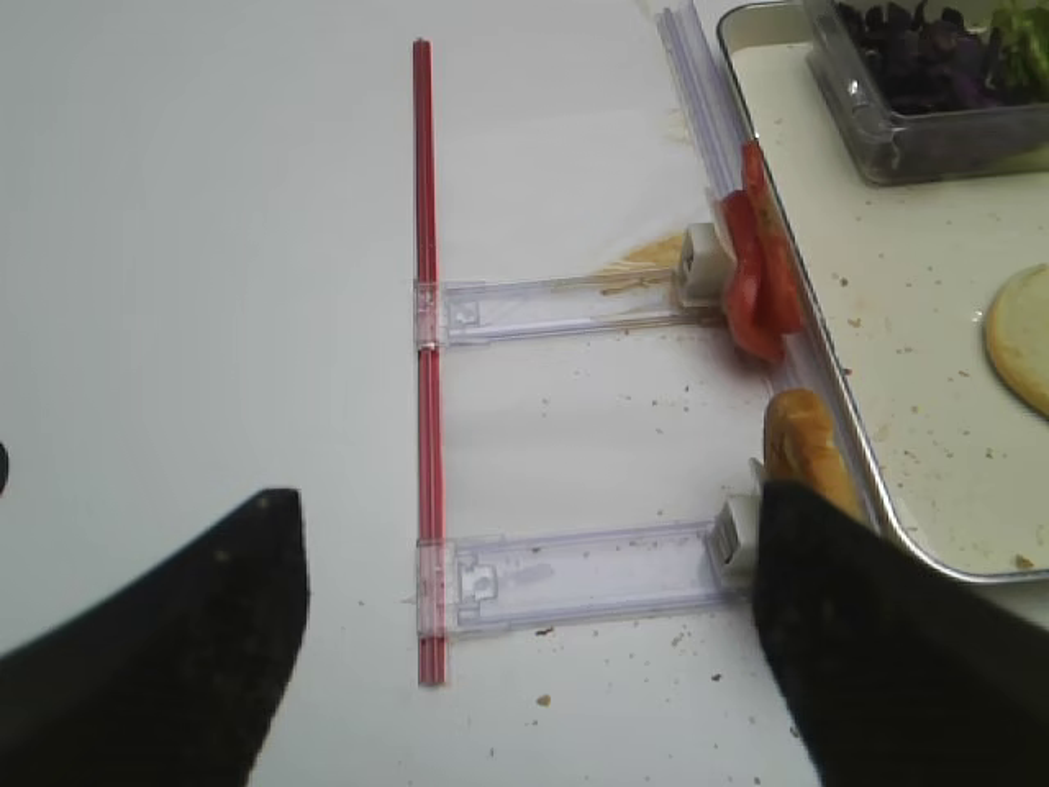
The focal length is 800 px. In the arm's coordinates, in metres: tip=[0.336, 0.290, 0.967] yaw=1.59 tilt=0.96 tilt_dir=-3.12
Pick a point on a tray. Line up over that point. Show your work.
Tray: pixel (905, 263)
Spot straight below the gripper: (524, 749)
Offset right in the picture: about 0.193 m
Offset up in the picture: about 0.218 m
Picture right, in the arm's axes = (cos(yaw), sin(yaw)) = (cos(1.59), sin(1.59)) = (-0.019, 1.000)
Picture up, in the arm's axes = (-sin(yaw), cos(yaw)) = (-1.000, -0.019)
Move = offset right * picture right + offset up * picture up = 0.193 * (-0.019, 1.000) + 0.218 * (-1.000, -0.019) = (-0.222, 0.189) m
Goal = tip + move = (0.336, 0.290) + (-0.222, 0.189) = (0.114, 0.479) m
Distance to move = sqrt((-0.222)^2 + 0.189^2) = 0.292 m
Already lined up (within 0.02 m)? 0.292 >= 0.02, so no
